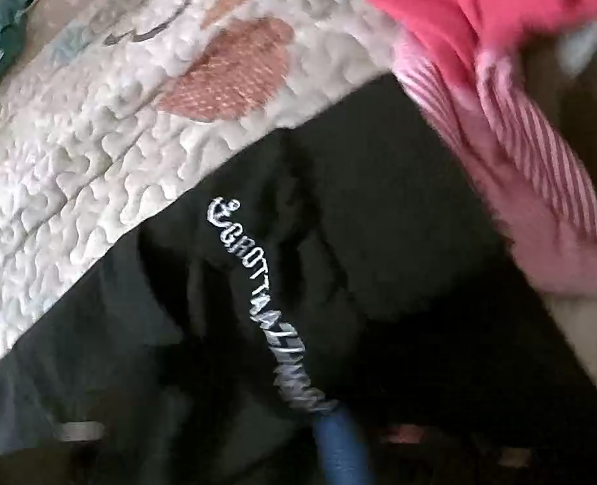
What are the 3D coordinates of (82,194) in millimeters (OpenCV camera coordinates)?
(-151, -35, 253)

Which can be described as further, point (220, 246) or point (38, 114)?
point (38, 114)

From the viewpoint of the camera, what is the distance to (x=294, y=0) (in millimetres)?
237

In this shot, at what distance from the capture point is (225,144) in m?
0.215

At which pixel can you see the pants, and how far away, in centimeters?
(242, 296), 10.1 centimeters

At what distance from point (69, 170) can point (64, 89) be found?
0.151 m

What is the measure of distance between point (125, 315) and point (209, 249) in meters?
0.040

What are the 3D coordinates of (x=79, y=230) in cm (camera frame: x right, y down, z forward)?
(-14.7, -0.9, 24.1)

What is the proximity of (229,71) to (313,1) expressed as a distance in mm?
77

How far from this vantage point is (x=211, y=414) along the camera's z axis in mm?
118

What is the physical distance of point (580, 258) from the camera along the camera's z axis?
119mm

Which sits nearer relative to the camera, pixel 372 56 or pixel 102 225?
pixel 372 56

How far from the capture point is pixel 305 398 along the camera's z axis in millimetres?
98

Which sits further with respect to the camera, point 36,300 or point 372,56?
point 36,300

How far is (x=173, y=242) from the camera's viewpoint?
0.378 ft

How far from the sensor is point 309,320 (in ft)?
0.310

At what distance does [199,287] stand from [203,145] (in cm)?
13.6

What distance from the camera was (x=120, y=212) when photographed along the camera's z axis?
0.232 meters
